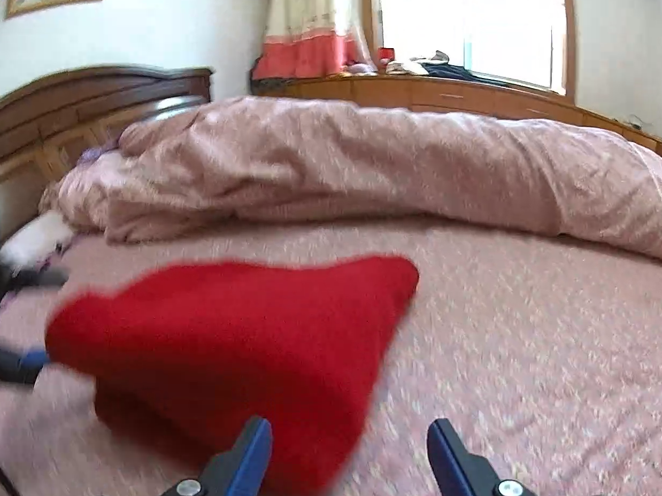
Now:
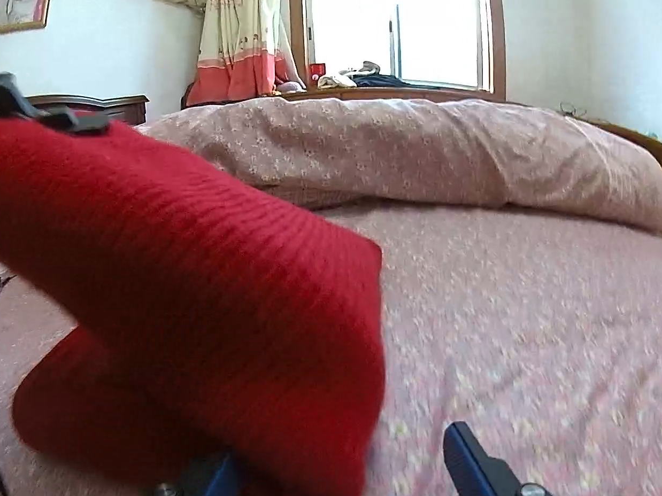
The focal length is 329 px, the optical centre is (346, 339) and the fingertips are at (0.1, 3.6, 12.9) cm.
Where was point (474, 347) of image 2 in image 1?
[499, 391]
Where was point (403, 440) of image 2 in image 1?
[422, 468]
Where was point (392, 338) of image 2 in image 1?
[432, 373]
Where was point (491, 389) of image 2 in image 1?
[503, 433]
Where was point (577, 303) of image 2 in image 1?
[603, 357]
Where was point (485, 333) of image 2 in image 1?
[512, 378]
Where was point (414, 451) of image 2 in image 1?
[429, 477]
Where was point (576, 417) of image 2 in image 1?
[567, 470]
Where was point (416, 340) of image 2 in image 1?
[452, 377]
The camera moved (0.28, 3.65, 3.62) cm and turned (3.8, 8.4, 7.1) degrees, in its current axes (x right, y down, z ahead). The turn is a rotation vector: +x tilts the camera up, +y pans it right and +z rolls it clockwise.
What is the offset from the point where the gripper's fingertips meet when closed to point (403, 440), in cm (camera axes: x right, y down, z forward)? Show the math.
Match in image 1: (422, 468)
Lens distortion: too large to triangulate
Depth ≈ 14.9 cm
Right of the camera ≈ 2.7 cm
Down from the camera ≈ 4.8 cm
From the fingertips = (right, down, depth) − fingertips = (2.7, 4.8, 14.9) − (0.1, 3.6, 12.9) = (2.6, 1.2, 2.0) cm
Between the fingers? no
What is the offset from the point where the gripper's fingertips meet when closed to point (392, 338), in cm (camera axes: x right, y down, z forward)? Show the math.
Match in image 1: (432, 373)
Lens distortion: small
With the camera's turn undone = (432, 373) rotated by (-3.8, -8.4, -7.1) degrees = (387, 386)
Shift in y = 386 − 338 = 48 px
Pixels from centre = 386 − 339 = 47 px
Depth = (focal length × move down − pixels from centre × move ahead) / shift = (329 × 3.65 − 47 × 3.62) / 48 = (1200.85 − 170.14) / 48 = 1030.71 / 48 = 21.5 cm
Right of the camera = (x − centre x) × depth / focal length = (392 − 346) × 21.5 / 329 = 3.0 cm
Down from the camera = (y − centre y) × depth / focal length = (338 − 339) × 21.5 / 329 = -0.1 cm
From the fingertips = (right, down, depth) − fingertips = (3.0, -0.1, 21.5) − (0.1, 3.6, 12.9) = (2.9, -3.7, 8.6) cm
Between the fingers? no
